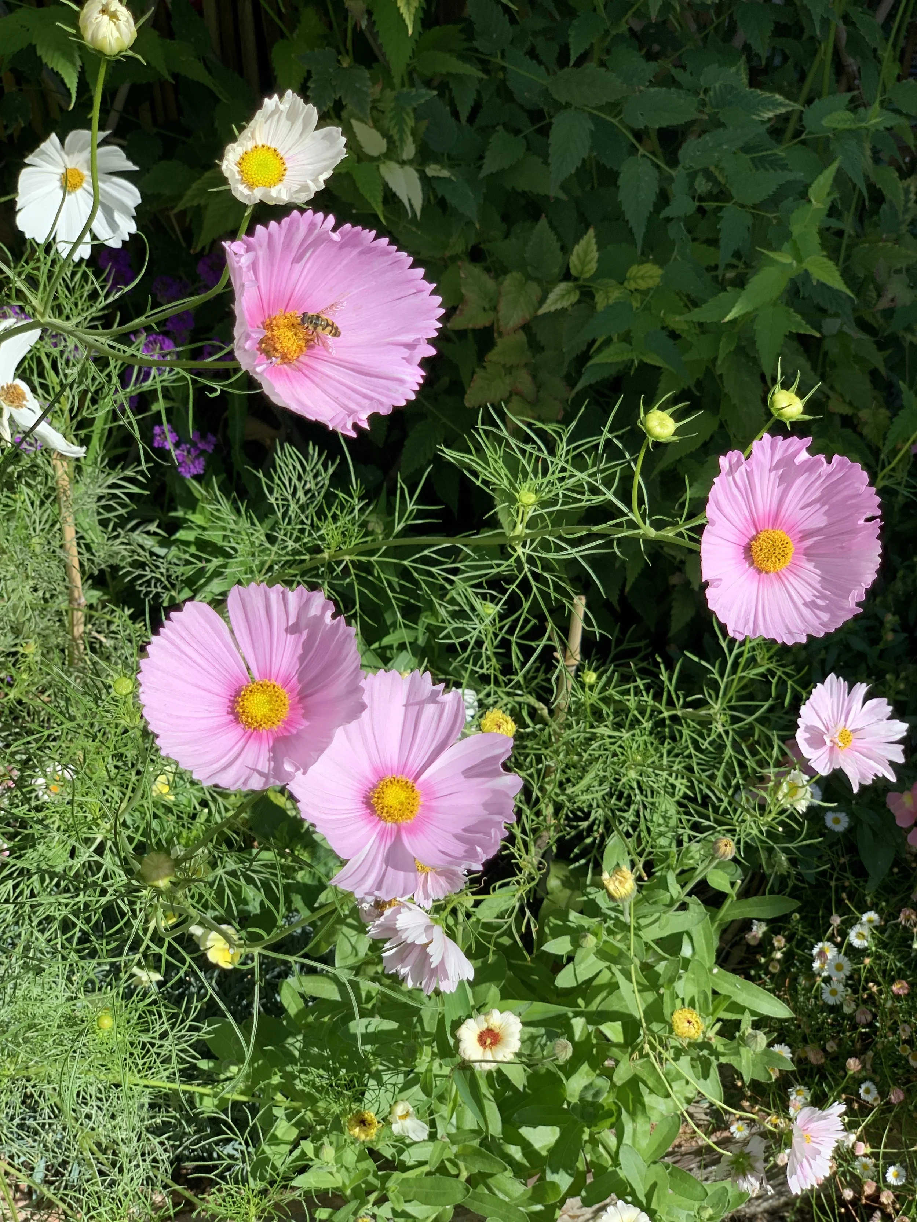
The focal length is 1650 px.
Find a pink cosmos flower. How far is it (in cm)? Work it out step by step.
Location: (407, 788)
Endpoints: (349, 888), (461, 698)
Span in pixels = √((461 − 349)² + (888 − 698)²) = 221 px
Physical span ≈ 7.8 cm
Distance = focal length × physical span ÷ span in pixels = 1650 × 7.8 ÷ 221 = 58.2 cm
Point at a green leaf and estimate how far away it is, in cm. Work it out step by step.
Location: (637, 193)
Endpoints: (637, 248), (638, 157)
Span in pixels = √((638 − 637)² + (248 − 157)²) = 91 px
Physical span ≈ 4.6 cm
Distance = focal length × physical span ÷ span in pixels = 1650 × 4.6 ÷ 91 = 83.4 cm
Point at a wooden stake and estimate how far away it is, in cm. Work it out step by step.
Location: (69, 553)
Endpoints: (56, 452), (78, 660)
Span in pixels = √((78 − 56)² + (660 − 452)²) = 209 px
Physical span ≈ 9.6 cm
Distance = focal length × physical span ÷ span in pixels = 1650 × 9.6 ÷ 209 = 75.8 cm
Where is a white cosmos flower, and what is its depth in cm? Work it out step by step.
Location: (73, 193)
Endpoints: (19, 181), (136, 206)
Span in pixels = √((136 − 19)² + (206 − 181)²) = 120 px
Physical span ≈ 5.1 cm
Distance = focal length × physical span ÷ span in pixels = 1650 × 5.1 ÷ 120 = 70.1 cm
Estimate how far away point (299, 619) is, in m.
0.55
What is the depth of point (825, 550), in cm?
62.9
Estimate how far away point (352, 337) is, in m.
0.55
